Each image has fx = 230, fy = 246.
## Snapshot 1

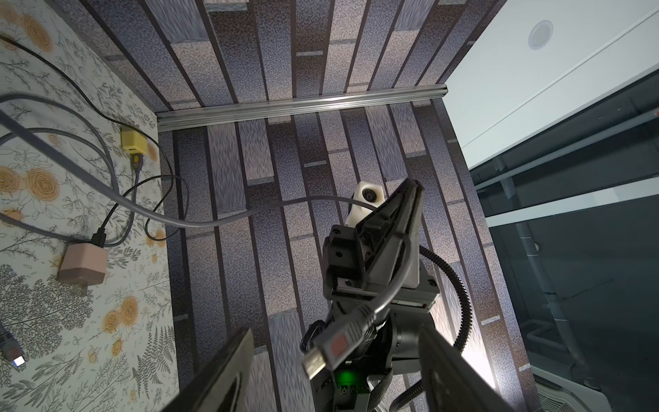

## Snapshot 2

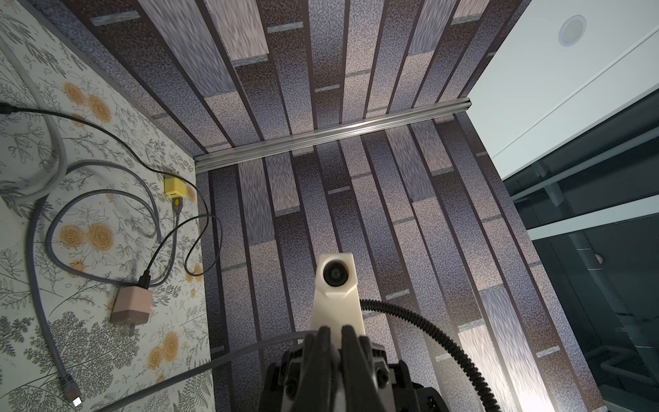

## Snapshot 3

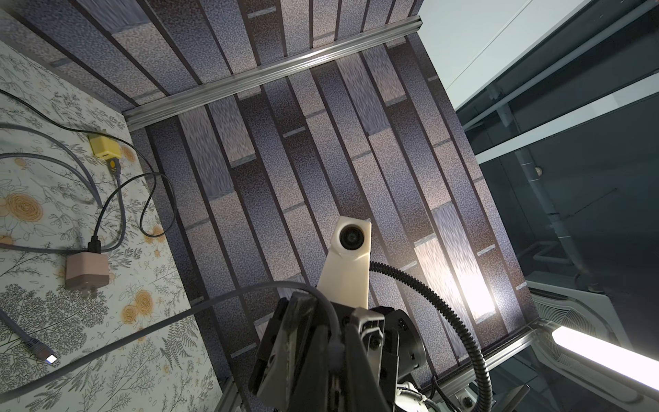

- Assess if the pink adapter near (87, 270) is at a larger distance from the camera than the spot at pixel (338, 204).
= No
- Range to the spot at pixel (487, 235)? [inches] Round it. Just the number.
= 29
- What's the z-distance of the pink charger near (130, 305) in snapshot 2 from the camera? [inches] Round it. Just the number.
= 13
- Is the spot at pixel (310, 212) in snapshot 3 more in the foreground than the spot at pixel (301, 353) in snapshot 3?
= No
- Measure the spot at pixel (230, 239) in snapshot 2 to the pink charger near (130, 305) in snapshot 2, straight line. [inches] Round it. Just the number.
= 14
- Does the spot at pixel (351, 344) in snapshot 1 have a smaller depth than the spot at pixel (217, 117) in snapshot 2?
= Yes
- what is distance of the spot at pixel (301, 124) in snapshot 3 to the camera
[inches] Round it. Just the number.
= 28
